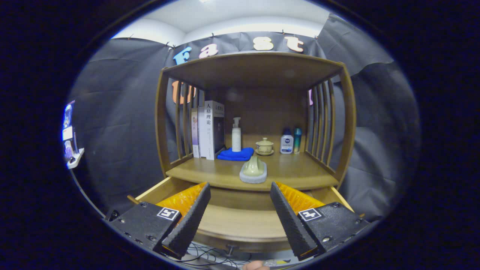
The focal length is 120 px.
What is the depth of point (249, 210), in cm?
30.9
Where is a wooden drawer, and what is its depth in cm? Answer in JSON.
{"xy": [240, 223], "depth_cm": 24.6}
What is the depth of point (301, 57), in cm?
21.9
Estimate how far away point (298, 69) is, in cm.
29.7
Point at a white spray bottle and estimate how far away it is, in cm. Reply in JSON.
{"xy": [235, 130], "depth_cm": 56.5}
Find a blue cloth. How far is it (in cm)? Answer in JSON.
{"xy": [242, 156], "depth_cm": 47.8}
